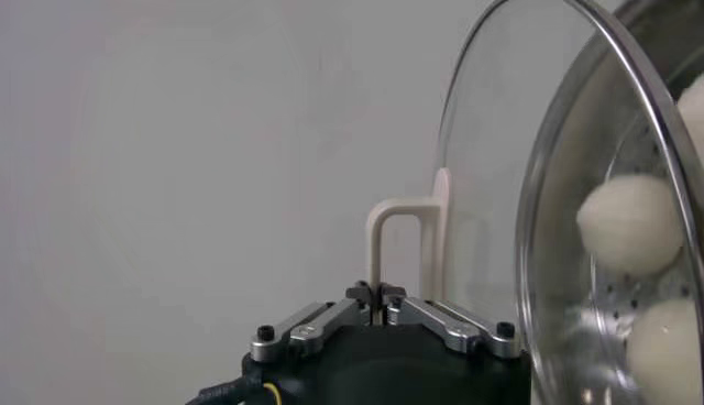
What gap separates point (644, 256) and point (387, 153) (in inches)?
12.41

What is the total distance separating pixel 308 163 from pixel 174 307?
29.0 centimetres

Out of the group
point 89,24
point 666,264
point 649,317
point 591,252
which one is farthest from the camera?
point 89,24

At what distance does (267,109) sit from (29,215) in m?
0.378

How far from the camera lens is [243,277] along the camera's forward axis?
1.704ft

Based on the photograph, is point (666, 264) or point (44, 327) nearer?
point (666, 264)

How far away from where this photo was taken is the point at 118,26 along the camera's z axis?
492 millimetres

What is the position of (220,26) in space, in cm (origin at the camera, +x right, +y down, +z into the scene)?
(-18.5, -24.5, 49.1)

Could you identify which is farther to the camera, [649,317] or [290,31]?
[290,31]

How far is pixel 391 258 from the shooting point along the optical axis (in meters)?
0.521

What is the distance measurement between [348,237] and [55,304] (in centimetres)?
44.2

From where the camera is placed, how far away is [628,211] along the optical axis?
0.855 ft

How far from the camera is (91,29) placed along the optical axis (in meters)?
0.491

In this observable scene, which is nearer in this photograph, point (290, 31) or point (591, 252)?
point (591, 252)

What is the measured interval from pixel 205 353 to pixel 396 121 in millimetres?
440

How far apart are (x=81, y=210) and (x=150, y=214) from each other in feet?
0.325

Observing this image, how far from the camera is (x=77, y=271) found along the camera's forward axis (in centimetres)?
52.1

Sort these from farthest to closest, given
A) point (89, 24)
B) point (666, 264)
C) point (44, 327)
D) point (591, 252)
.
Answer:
1. point (44, 327)
2. point (89, 24)
3. point (591, 252)
4. point (666, 264)

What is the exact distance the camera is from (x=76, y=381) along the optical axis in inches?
21.24

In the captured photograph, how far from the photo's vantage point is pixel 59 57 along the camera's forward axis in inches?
19.47

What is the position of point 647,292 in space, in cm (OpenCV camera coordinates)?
(22.7, 6.7, 27.8)

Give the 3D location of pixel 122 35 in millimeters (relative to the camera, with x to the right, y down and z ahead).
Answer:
(-321, -234, 493)

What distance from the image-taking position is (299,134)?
0.502m
